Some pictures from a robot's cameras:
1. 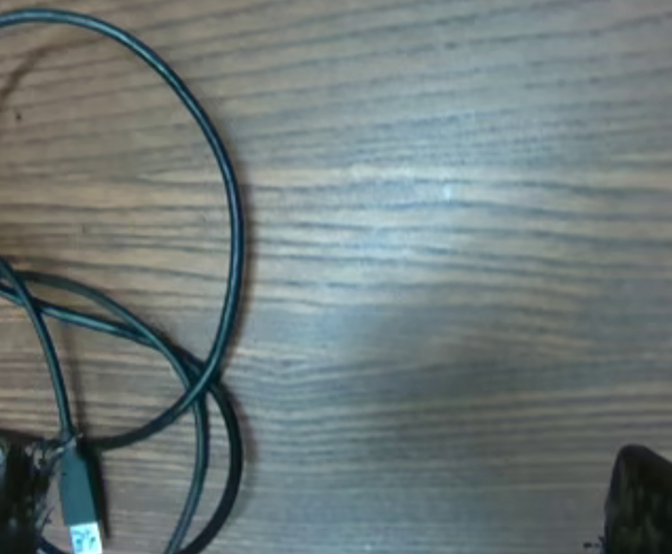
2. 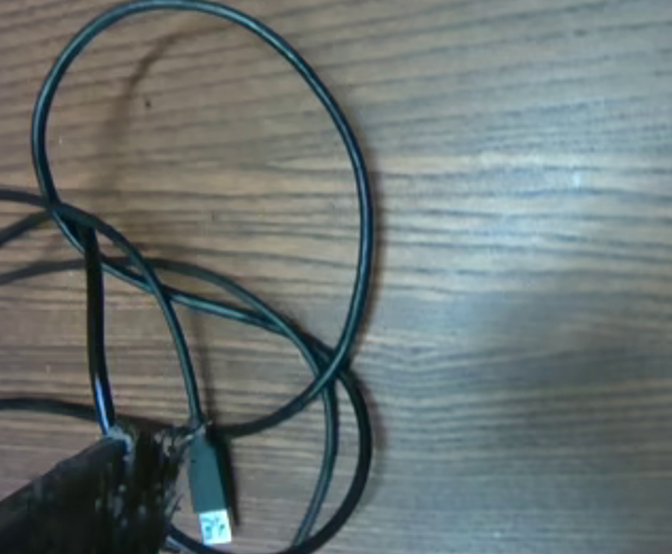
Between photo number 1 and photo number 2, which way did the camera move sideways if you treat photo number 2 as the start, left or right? Right.
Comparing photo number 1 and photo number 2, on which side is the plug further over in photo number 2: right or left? Right.
